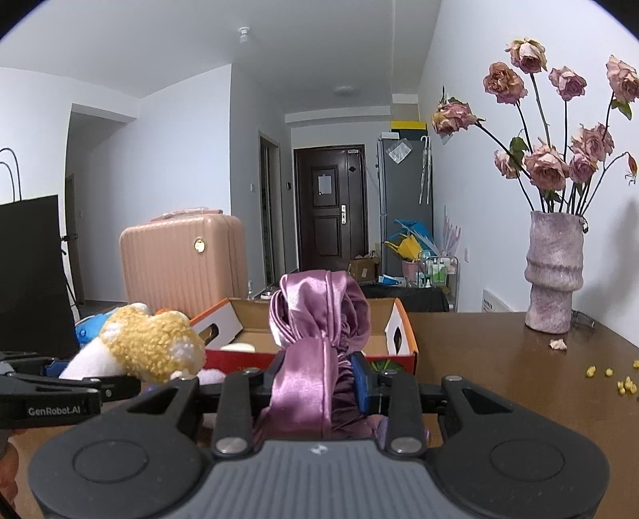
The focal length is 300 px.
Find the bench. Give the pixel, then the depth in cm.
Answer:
(499, 359), 40.1 cm

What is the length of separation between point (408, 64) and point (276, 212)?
2.595 meters

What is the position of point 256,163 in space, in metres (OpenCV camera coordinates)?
(-0.766, -1.489, 3.292)

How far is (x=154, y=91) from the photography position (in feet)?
8.378

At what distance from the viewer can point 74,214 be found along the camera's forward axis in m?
3.122

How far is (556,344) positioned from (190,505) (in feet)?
1.878

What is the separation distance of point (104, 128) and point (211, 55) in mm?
1931

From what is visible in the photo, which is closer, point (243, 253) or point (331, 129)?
point (243, 253)

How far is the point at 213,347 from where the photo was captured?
0.463 meters

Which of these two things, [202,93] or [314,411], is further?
[202,93]

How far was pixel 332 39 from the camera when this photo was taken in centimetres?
201.4

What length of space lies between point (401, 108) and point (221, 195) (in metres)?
2.466

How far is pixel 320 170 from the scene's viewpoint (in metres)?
4.573

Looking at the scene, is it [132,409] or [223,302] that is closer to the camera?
[132,409]

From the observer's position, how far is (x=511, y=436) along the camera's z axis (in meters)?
0.051

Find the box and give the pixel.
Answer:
[399,331]

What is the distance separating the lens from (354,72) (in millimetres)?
2758

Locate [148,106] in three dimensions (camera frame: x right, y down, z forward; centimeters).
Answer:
(-204.1, -215.6, 259.3)

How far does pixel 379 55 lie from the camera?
2.288 m
